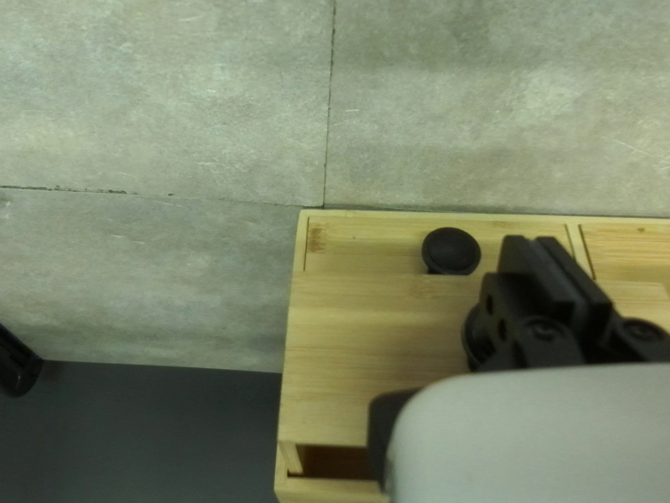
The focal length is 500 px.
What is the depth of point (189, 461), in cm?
54.5
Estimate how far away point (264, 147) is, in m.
0.27
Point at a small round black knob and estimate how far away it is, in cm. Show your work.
Position in the image: (451, 249)
Opposite edges: (422, 251), (480, 251)
Apparent span = 480 - 422 = 58 px
True span ≈ 3.1 cm
Depth = focal length * true span / apparent span = 500 * 3.1 / 58 = 26.7 cm
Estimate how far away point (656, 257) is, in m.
0.29
